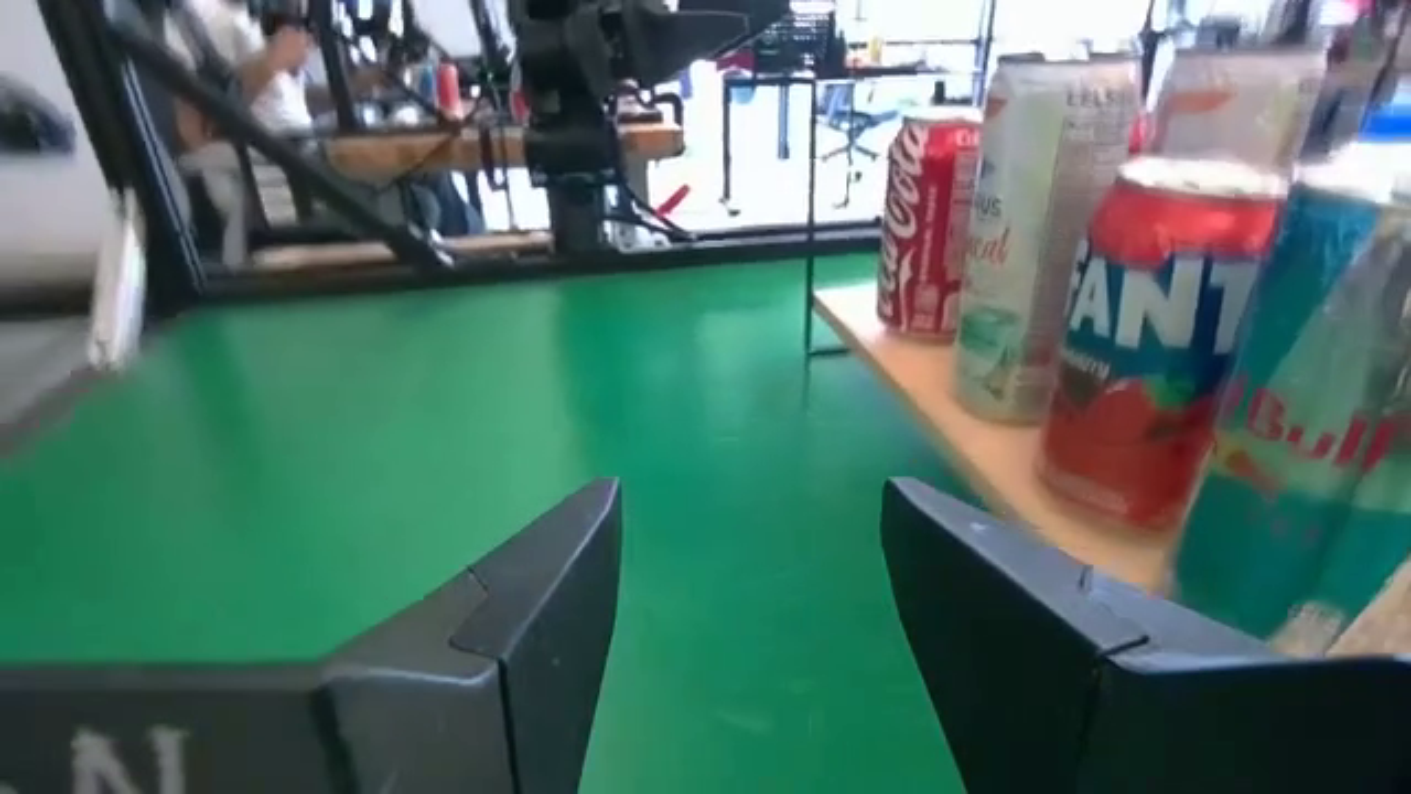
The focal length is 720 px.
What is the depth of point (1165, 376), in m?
0.234
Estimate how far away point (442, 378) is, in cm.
48.4
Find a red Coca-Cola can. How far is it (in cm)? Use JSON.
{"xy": [933, 155], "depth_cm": 36.6}
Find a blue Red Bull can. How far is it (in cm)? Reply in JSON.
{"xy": [1295, 548], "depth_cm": 18.5}
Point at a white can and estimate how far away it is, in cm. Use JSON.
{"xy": [1061, 102], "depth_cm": 26.4}
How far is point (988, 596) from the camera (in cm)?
8.1
